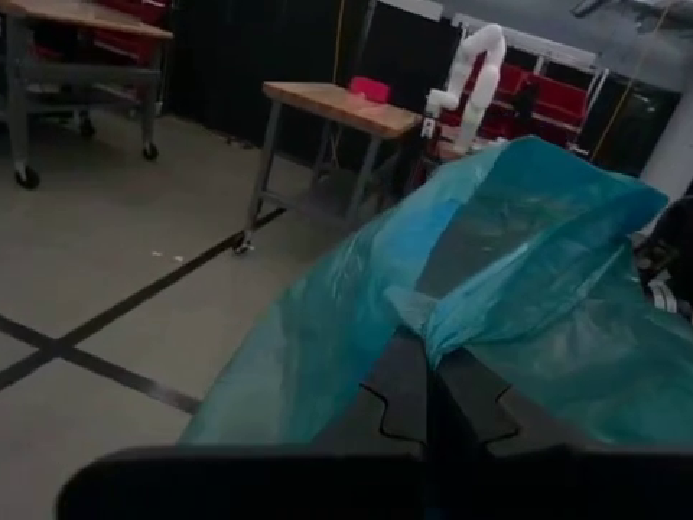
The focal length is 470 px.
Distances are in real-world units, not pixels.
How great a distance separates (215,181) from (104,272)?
1633 millimetres

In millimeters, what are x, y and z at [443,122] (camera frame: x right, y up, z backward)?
(527, 741, -2486)

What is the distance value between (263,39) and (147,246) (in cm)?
284.3

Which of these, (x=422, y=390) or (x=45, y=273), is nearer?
(x=422, y=390)

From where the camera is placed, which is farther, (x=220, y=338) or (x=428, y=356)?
(x=220, y=338)

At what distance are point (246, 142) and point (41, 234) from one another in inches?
111.25

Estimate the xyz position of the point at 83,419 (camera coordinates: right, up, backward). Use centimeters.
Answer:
(-82.9, -50.5, -152.8)

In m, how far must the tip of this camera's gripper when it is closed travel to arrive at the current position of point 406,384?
0.04

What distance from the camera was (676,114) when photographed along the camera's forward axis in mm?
4746

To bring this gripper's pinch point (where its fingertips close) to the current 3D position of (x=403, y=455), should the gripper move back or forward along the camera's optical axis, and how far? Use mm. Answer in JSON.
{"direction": "back", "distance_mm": 74}

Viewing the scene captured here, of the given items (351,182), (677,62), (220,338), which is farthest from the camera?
(677,62)

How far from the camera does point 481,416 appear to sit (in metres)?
0.06

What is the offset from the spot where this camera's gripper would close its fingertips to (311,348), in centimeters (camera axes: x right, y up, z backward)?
(-2.7, -0.2, -0.9)

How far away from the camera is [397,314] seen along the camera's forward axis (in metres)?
0.10

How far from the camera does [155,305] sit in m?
2.16

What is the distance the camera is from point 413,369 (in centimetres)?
7.9

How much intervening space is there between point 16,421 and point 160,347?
539 millimetres

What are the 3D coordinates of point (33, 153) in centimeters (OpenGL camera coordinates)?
(-208.5, 71.0, -328.1)

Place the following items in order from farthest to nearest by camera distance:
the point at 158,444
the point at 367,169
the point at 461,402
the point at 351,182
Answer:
the point at 351,182 > the point at 367,169 > the point at 158,444 > the point at 461,402

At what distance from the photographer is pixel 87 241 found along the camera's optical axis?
2478 millimetres

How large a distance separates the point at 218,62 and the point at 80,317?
11.603 feet

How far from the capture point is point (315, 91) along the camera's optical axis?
9.369 feet

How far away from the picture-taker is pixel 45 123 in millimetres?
3867

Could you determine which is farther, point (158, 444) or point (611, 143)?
point (611, 143)

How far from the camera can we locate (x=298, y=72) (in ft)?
15.04

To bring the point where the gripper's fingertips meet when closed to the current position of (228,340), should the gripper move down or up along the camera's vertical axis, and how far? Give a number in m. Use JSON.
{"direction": "down", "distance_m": 0.331}

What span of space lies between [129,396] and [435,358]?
70.98 inches
